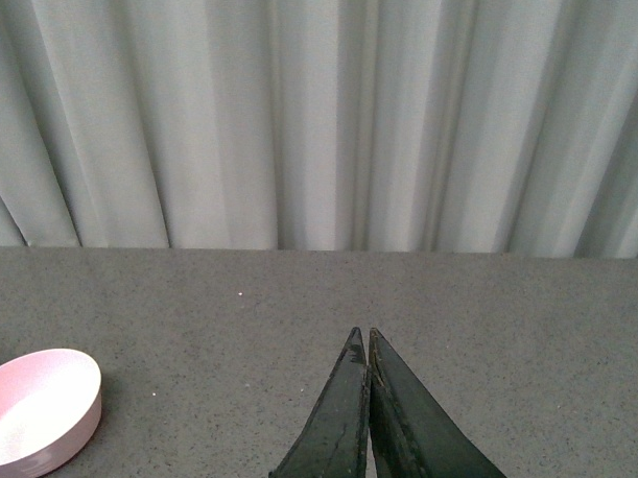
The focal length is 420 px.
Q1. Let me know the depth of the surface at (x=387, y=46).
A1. Its depth is about 551 millimeters.

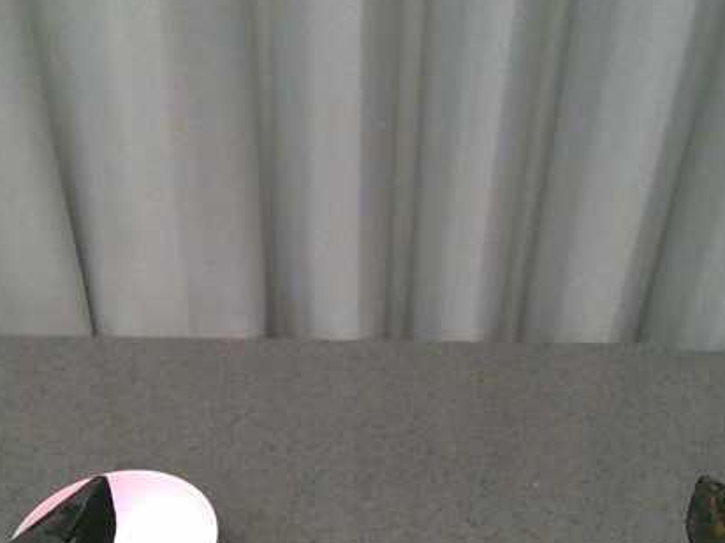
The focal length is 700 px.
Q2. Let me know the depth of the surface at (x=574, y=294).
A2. Its depth is about 722 millimeters.

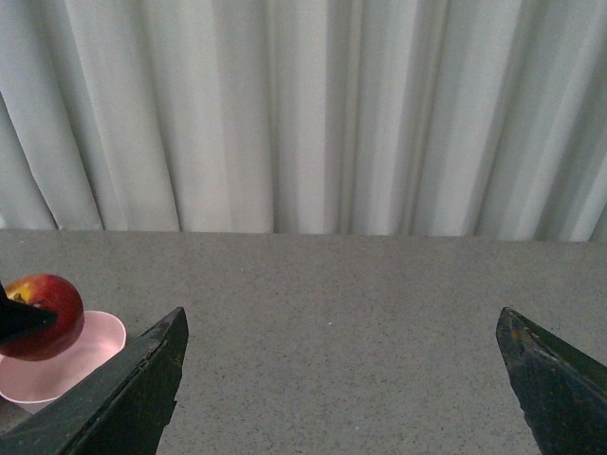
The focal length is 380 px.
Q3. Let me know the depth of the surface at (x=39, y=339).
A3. Its depth is about 300 millimeters.

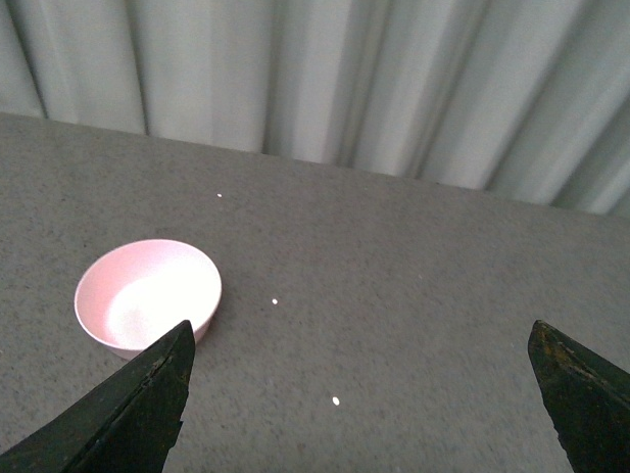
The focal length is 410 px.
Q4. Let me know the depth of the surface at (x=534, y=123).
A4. Its depth is about 621 millimeters.

